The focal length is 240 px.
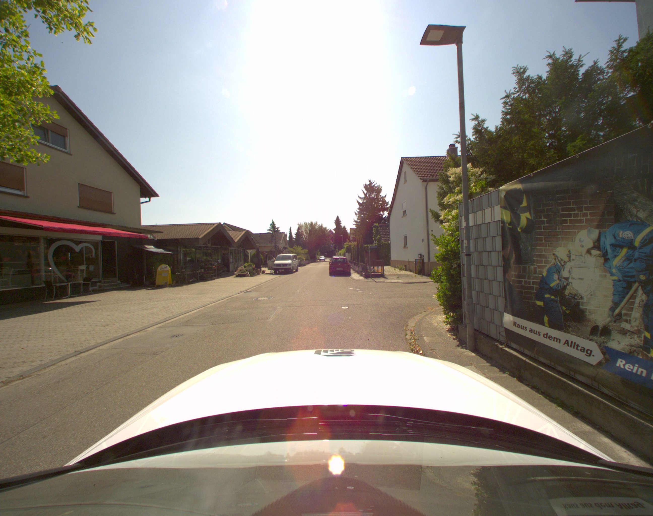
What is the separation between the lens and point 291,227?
207 feet

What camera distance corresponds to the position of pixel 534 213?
8.63 ft

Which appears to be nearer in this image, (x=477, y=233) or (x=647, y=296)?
(x=647, y=296)

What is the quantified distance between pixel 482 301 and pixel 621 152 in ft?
7.62

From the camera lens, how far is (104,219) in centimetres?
1407

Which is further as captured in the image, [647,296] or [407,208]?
[407,208]

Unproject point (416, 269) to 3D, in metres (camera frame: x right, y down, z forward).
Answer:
(6.31, 0.94, 18.10)

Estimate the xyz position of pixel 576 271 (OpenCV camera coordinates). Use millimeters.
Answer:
(2235, 131, 2228)

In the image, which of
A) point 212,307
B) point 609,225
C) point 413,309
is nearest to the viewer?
point 609,225

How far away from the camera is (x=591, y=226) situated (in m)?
2.08

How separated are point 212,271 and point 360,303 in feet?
62.1

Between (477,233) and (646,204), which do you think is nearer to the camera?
(646,204)

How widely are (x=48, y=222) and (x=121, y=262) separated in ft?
15.8

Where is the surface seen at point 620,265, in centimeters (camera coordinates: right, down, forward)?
(222, 7, 188)

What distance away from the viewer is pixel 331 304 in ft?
25.0

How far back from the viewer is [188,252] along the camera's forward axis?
23.2 meters

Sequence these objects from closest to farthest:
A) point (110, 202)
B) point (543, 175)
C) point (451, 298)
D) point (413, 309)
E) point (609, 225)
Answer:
point (609, 225)
point (543, 175)
point (451, 298)
point (413, 309)
point (110, 202)

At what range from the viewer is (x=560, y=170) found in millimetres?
2343

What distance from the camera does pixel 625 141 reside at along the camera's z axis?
5.92 feet

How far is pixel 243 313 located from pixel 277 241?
3446cm

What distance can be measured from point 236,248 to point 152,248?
11125 millimetres

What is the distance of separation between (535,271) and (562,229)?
532mm

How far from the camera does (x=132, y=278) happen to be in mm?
15660
